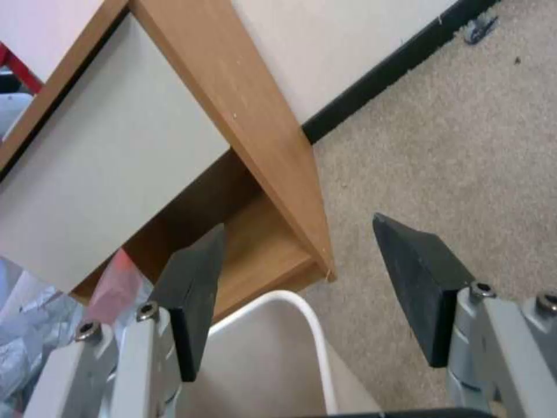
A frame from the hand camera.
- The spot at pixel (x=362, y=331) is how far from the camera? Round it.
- 18 inches
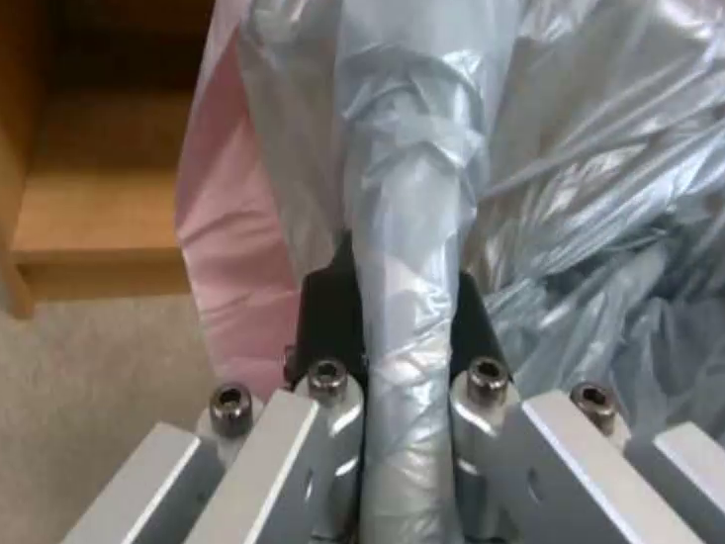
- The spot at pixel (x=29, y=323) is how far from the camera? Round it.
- 17 inches
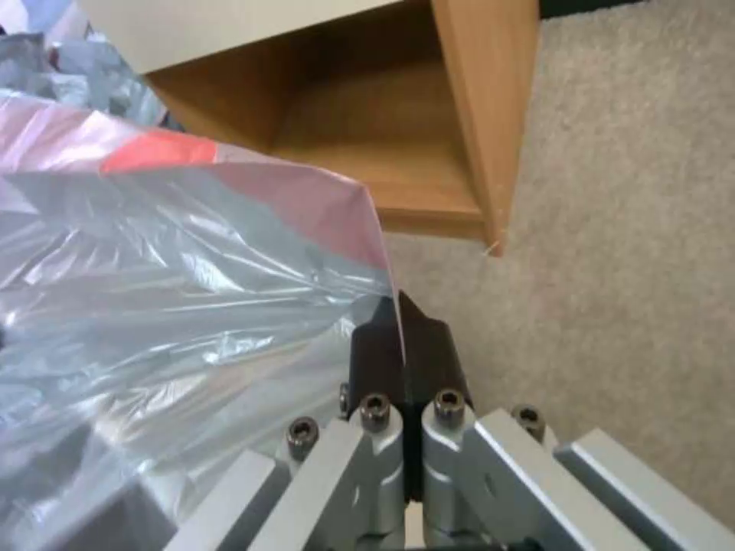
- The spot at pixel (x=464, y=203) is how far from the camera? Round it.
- 18 inches
